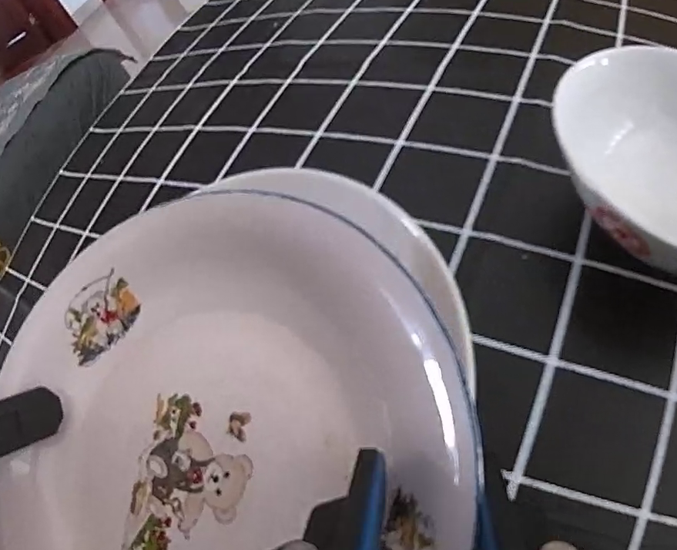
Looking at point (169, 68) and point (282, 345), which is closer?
point (282, 345)

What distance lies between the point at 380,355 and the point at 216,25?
1.362 ft

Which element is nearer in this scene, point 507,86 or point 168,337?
point 168,337

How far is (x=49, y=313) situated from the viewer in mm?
158

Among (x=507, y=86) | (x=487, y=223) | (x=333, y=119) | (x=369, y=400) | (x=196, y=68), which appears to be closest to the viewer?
(x=369, y=400)

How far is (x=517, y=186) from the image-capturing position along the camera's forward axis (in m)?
0.209

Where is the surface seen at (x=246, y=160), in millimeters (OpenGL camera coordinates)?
(-57, 70, -279)

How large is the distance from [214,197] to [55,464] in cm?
11.7

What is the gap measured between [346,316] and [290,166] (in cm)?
15.7

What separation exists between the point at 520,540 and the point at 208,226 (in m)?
0.127

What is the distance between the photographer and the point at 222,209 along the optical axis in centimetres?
14.7

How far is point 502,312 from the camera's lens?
182mm

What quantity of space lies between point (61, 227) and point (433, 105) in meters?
0.285

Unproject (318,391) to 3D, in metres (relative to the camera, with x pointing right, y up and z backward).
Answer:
(-0.006, -0.033, -0.134)

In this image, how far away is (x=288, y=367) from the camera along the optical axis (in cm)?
14.0

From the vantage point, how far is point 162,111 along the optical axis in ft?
1.147

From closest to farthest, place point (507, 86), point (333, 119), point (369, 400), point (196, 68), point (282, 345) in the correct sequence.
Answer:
1. point (369, 400)
2. point (282, 345)
3. point (507, 86)
4. point (333, 119)
5. point (196, 68)

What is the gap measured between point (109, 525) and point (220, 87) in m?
0.302

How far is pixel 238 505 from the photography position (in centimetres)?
13.0

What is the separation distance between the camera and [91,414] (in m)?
0.159

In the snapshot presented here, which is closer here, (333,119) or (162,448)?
(162,448)

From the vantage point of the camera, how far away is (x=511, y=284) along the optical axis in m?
0.186

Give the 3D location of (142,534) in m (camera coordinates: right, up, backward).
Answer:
(-0.072, -0.084, -0.135)
